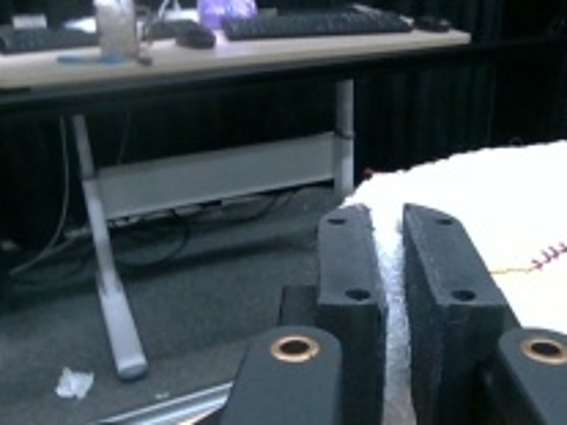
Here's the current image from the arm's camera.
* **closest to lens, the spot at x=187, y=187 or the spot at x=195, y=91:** The spot at x=195, y=91
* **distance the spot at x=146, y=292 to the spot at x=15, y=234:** 0.52 m
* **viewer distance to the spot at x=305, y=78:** 1.11 m
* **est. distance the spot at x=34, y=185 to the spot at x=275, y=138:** 0.82 m
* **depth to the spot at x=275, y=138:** 2.21 m
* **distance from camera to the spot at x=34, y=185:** 1.92 m
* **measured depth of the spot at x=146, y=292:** 1.77 m
